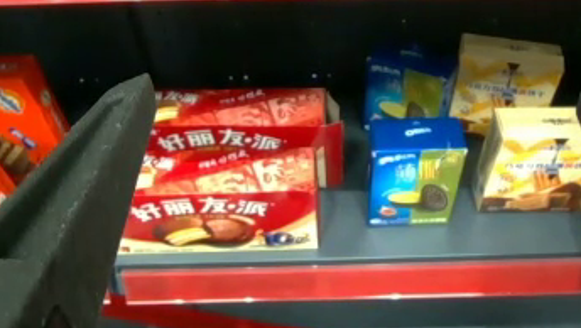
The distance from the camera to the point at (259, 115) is 61.3 cm.
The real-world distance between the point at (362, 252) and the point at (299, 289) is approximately 8.4 cm.
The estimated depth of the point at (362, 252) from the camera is 64.3 cm.
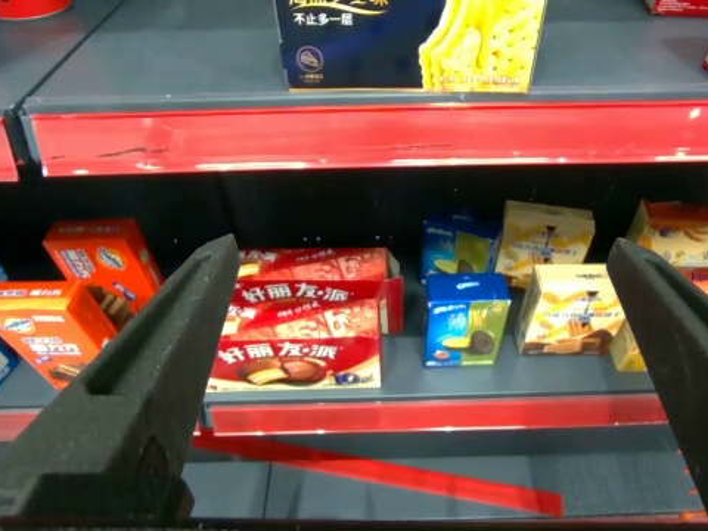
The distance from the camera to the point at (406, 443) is 93.5 cm.
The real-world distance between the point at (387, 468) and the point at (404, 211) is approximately 50.3 cm.
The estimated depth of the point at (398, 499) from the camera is 88.6 cm.
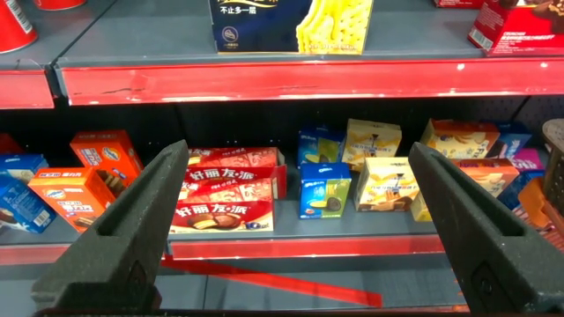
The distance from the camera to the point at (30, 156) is 58.8 cm.
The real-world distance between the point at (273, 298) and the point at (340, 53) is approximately 79.4 cm.
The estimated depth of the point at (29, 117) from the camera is 69.5 cm.
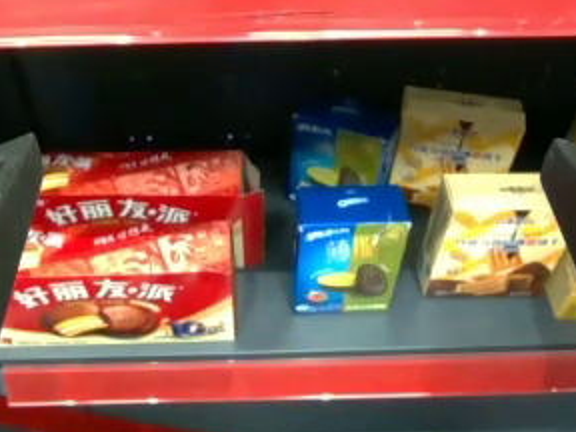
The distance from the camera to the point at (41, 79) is 69.5 cm.
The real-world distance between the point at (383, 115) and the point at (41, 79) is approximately 36.9 cm.
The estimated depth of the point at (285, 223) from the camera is 72.5 cm.
